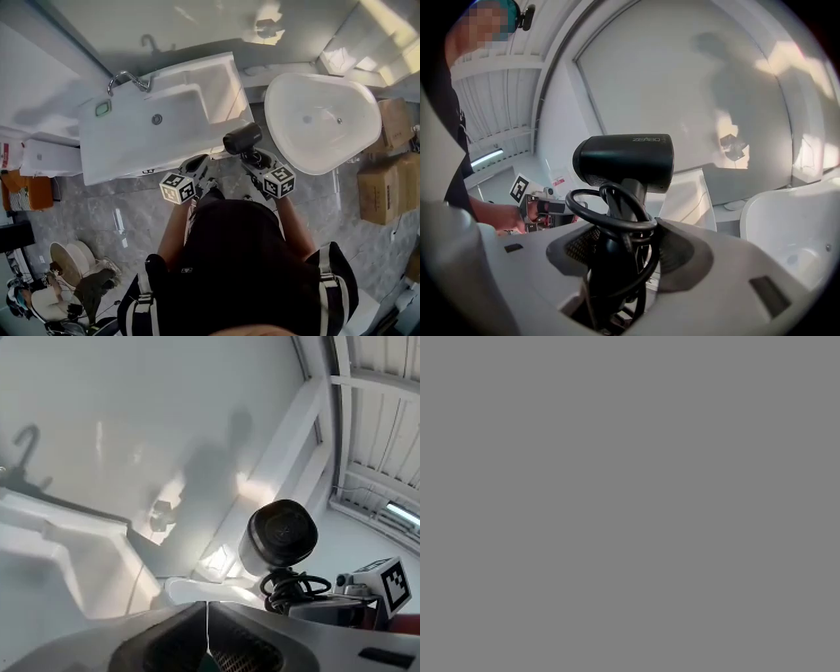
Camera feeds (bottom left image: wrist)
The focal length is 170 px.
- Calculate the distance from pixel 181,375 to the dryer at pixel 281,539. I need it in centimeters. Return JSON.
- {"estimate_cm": 77.1}
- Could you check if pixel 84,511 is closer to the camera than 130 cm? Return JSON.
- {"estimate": true}
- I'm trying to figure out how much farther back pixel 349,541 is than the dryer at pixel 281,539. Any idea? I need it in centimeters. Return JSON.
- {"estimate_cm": 304.0}
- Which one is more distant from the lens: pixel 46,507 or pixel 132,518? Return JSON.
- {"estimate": "pixel 132,518"}
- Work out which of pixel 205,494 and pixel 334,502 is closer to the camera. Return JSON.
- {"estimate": "pixel 205,494"}
